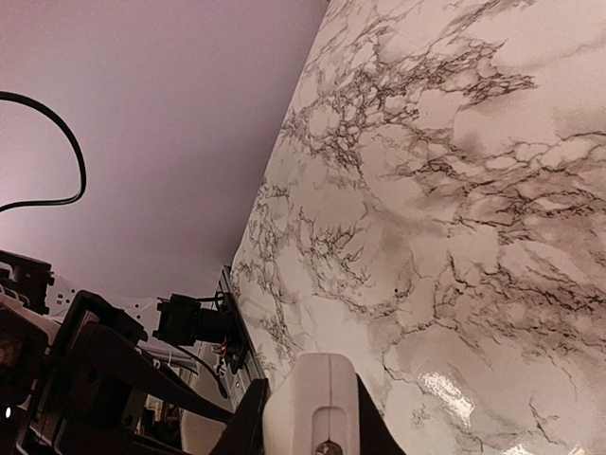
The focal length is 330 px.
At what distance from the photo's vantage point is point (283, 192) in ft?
1.77

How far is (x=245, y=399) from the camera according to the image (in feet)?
0.27

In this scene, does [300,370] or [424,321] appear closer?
[300,370]

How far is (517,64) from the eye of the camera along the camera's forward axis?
7.05 inches

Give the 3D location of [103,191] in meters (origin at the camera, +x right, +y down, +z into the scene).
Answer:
(-0.422, -0.075, 0.631)

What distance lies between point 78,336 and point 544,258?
0.25 m

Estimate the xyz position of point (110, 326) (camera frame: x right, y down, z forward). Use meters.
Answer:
(-0.108, 0.059, 0.163)

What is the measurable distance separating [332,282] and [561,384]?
0.795 feet

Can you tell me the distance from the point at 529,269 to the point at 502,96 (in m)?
0.13

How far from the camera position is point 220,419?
0.425 ft

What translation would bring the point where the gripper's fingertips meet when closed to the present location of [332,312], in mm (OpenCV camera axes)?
(35, 36, 225)

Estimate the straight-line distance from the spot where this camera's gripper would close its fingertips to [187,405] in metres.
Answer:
0.07

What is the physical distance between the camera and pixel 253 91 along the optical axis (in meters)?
0.69

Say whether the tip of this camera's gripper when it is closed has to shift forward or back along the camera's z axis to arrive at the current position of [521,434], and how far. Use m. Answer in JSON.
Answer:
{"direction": "forward", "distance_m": 0.026}

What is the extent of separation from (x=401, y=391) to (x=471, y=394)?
61 millimetres

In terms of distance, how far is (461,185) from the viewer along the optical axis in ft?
0.70

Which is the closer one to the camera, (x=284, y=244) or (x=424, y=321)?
(x=424, y=321)

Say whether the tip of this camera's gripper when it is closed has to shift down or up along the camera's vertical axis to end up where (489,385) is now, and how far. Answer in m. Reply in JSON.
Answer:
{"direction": "down", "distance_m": 0.041}

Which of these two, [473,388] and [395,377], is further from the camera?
[395,377]

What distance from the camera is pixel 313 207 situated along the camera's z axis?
0.42 metres

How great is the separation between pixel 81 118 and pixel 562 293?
0.80m

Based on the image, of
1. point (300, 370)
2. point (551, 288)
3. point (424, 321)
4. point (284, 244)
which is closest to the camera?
point (300, 370)

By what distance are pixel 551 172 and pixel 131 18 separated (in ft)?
2.56

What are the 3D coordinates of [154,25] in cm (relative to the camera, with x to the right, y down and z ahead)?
(-31.0, -43.9, 57.9)

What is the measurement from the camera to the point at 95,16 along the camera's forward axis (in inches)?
20.66

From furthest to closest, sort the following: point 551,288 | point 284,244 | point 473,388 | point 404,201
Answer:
point 284,244 > point 404,201 > point 473,388 > point 551,288

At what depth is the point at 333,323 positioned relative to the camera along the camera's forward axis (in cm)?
31.2
